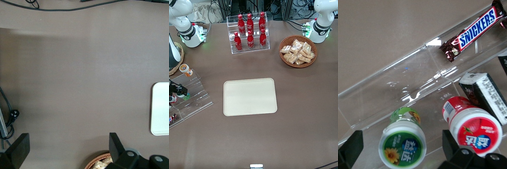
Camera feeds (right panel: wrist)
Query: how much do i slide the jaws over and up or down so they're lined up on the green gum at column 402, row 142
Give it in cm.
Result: left 0.1; down 1.0
